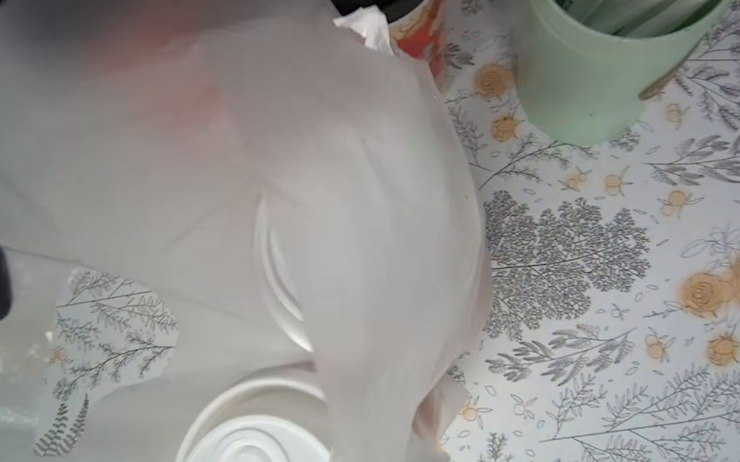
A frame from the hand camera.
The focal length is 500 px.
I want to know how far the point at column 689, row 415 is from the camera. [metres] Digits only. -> 0.333
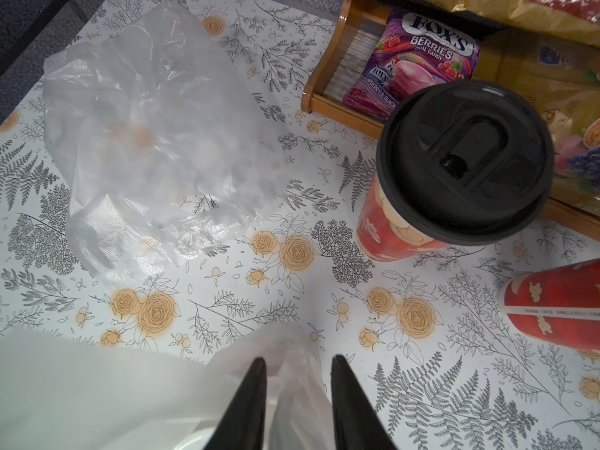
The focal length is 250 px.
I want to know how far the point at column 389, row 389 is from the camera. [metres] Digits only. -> 0.259
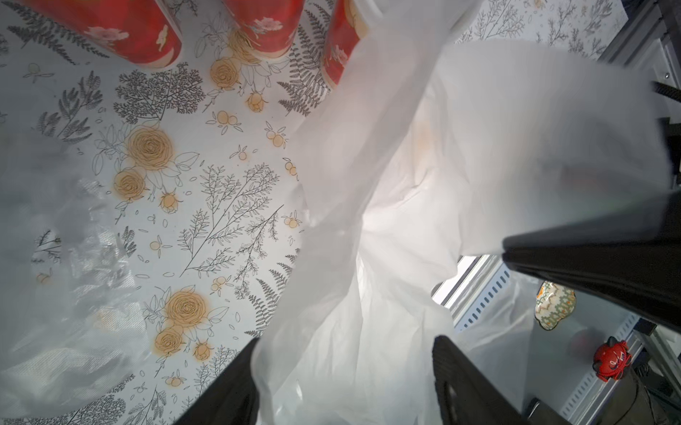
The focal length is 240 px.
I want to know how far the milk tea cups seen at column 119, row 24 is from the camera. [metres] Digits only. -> 0.161
